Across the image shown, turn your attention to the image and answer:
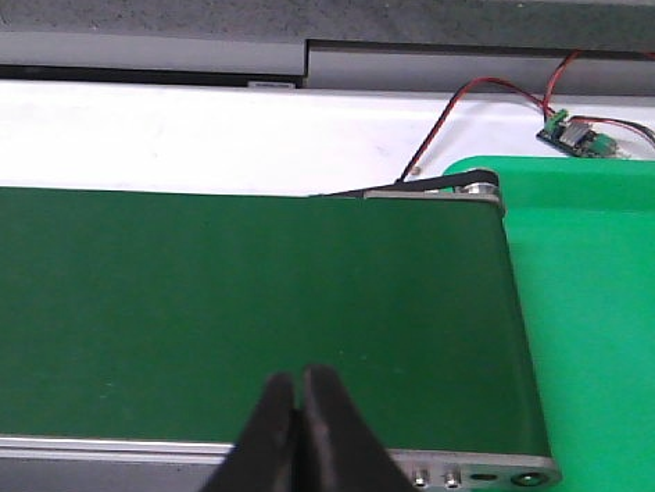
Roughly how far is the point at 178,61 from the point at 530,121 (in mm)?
284

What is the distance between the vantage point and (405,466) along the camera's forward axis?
0.963 feet

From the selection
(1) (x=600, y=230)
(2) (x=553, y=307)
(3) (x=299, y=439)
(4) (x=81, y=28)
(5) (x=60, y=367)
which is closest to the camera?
(3) (x=299, y=439)

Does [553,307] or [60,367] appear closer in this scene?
[60,367]

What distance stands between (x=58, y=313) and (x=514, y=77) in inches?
15.54

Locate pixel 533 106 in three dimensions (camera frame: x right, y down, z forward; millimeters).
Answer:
(163, -111, 553)

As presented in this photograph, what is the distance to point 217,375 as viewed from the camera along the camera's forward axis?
12.42 inches

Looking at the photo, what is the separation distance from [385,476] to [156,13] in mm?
474

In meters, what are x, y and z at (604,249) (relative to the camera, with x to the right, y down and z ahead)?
(0.180, 0.002, 0.458)

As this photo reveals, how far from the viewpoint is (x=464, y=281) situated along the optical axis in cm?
35.5

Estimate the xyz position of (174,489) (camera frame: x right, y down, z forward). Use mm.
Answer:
(-76, 121, 340)

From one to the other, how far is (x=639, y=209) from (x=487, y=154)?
0.108 metres

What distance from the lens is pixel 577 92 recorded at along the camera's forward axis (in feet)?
1.858

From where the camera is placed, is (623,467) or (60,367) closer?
(60,367)

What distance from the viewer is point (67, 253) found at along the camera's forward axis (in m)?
0.355

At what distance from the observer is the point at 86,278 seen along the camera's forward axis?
0.345 metres

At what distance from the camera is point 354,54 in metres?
0.541

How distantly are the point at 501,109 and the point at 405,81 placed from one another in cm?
7.9

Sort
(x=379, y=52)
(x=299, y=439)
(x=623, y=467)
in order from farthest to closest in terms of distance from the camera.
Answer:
(x=379, y=52) > (x=623, y=467) > (x=299, y=439)

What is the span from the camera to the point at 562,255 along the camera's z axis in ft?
1.487

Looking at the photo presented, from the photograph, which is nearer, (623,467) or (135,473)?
(135,473)

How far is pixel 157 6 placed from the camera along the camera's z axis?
48.8 centimetres

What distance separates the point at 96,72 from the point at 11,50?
66 millimetres
